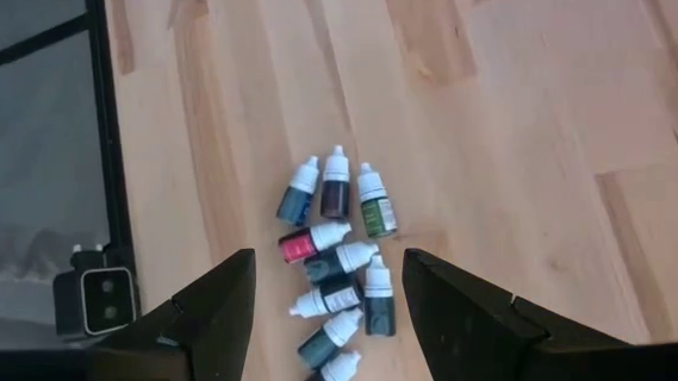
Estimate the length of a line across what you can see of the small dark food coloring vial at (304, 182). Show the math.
Actual span ≈ 4.8 cm
Endpoints: (288, 223), (315, 157)
Span in the image = √((315 − 288)² + (223 − 157)²) = 71 px
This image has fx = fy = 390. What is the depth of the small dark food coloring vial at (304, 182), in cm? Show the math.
Distance = focal length × actual span ÷ span in the image = 390 × 4.8 ÷ 71 = 26.4 cm
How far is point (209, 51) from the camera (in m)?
0.306
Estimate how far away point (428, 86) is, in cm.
25.5
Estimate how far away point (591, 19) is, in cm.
23.3
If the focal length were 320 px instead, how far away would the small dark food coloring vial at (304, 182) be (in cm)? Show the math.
Distance = focal length × actual span ÷ span in the image = 320 × 4.8 ÷ 71 = 21.6 cm
